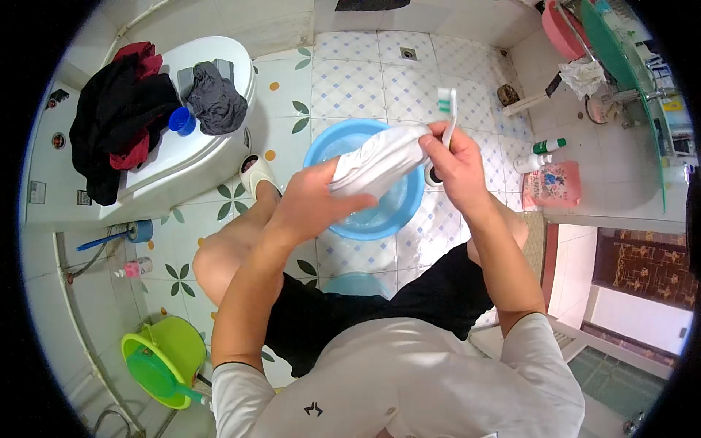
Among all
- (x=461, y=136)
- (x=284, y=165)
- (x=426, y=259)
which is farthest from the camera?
(x=426, y=259)

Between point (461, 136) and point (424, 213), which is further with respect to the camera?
point (424, 213)

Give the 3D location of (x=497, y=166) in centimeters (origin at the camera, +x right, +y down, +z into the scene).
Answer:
(65.4, -27.8, 91.3)

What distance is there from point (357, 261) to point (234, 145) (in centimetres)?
59.1

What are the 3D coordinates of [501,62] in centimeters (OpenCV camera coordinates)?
(86.1, -99.6, 90.3)

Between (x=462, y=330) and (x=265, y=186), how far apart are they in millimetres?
701

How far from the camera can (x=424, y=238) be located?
85.9 centimetres

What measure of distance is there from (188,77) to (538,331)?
28.13 inches

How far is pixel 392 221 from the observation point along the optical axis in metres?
0.725

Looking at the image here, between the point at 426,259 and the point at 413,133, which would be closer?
the point at 413,133

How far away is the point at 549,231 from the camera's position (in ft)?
3.280

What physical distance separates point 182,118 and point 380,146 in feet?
1.212

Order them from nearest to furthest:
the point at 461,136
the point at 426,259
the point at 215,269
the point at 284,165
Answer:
the point at 461,136
the point at 215,269
the point at 284,165
the point at 426,259

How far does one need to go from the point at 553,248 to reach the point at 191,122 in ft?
5.572

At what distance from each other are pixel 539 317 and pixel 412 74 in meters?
1.009

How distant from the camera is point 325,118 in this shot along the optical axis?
0.768m

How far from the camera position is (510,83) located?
948 millimetres

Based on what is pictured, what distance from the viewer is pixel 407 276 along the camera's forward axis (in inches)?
33.12

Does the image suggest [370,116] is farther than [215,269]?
Yes

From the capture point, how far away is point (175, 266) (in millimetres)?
649

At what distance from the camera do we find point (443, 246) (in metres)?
0.869

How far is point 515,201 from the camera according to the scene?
3.095 feet

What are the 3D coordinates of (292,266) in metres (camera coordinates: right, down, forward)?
(-0.240, 0.148, 0.750)
